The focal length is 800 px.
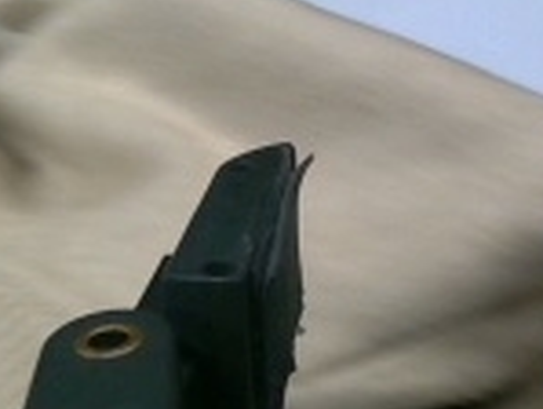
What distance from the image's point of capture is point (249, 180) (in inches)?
3.80

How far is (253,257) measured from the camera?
0.267 feet

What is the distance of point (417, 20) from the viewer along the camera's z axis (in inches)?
14.21

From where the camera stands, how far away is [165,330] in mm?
74

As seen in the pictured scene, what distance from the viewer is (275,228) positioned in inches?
3.50

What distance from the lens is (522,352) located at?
7.64 inches

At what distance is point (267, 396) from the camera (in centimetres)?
8.3

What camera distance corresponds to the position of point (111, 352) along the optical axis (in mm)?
71
